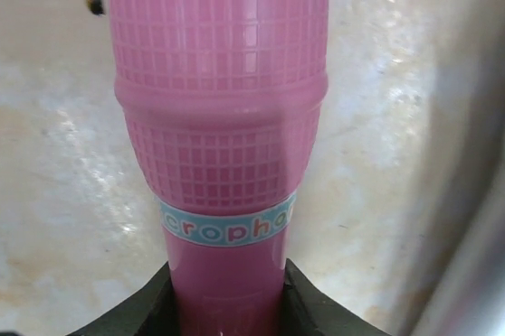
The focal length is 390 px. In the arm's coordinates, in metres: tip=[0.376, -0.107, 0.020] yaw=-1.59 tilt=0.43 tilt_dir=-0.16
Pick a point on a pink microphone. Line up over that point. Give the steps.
Pink microphone: at (221, 59)
Going straight down, the gripper lands at: (231, 267)
Gap right in the image ≈ -0.004 m
Gap up in the image ≈ 0.078 m
Image right, in the arm's axes = (cos(yaw), sin(yaw)) = (cos(-1.59), sin(-1.59)) = (-0.019, -1.000)
Image up, in the arm's axes = (-sin(yaw), cos(yaw)) = (1.000, -0.019)
Move = gap right * image right + gap up * image up = -0.004 * (-0.019, -1.000) + 0.078 * (1.000, -0.019) = (0.078, 0.003) m
New position = tip + move = (0.376, -0.107) + (0.078, 0.003) = (0.454, -0.104) m
Distance to move = sqrt(0.078^2 + 0.003^2) = 0.078 m
Lined up to begin with (within 0.02 m)? 0.078 >= 0.02, so no
